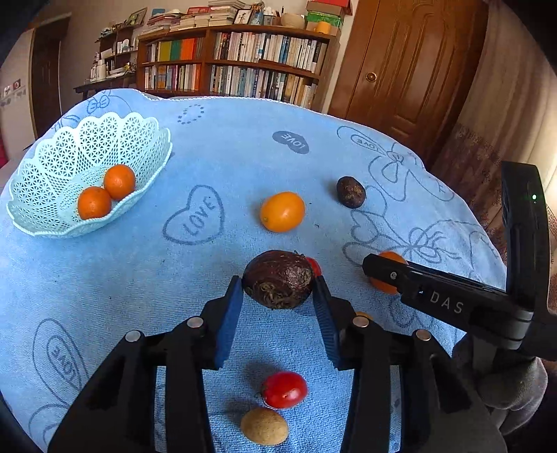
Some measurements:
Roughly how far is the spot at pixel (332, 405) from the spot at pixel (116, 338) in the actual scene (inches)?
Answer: ~6.3 in
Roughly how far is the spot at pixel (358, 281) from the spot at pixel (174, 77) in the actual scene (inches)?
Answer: ~74.3 in
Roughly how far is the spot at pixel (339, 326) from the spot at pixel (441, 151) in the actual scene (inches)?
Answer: ~55.5 in
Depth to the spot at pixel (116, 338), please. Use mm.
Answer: It's about 106 mm away.
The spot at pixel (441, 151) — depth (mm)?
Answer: It's 952 mm away.
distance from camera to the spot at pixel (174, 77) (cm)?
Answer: Approximately 126.2 cm.
